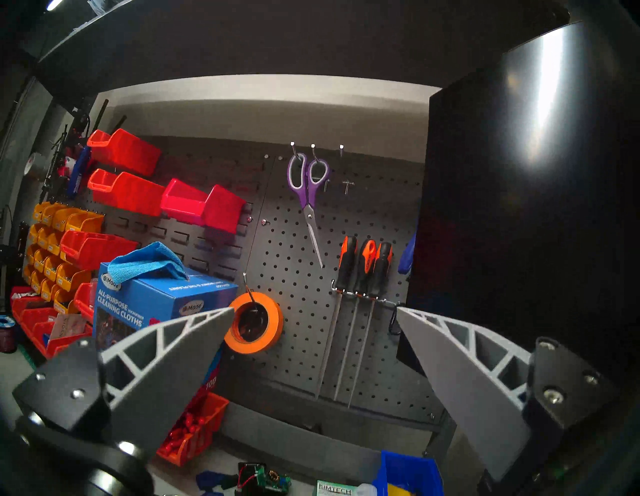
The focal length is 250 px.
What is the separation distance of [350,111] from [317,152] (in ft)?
0.71

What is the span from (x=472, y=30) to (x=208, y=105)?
75.3 cm

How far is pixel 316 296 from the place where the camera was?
19.26 inches

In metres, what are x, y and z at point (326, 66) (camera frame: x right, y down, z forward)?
(0.024, -0.391, 0.490)

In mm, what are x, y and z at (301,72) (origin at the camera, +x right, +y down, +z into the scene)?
(-32, -401, 523)

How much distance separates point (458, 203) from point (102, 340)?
0.57 meters

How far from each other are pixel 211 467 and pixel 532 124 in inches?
29.71

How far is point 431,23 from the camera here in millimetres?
321

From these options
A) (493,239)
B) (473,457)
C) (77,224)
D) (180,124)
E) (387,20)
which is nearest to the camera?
(493,239)

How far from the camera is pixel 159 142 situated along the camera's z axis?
0.62 metres

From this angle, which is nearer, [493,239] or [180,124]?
[493,239]

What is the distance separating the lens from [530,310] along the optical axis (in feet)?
0.52

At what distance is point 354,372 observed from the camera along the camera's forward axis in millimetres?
456

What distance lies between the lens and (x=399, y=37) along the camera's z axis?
1.217 feet

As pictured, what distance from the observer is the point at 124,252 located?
0.55 metres

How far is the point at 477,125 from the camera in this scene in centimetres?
23.2

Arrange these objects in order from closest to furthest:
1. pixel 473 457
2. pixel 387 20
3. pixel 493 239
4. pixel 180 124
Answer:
pixel 493 239 → pixel 387 20 → pixel 473 457 → pixel 180 124

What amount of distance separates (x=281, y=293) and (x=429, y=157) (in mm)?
370

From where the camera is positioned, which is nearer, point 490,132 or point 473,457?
point 490,132

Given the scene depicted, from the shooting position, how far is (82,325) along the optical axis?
0.55 m

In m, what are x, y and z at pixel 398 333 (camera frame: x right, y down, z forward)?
(0.153, 0.161, 0.435)

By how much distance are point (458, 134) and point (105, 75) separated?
985 millimetres
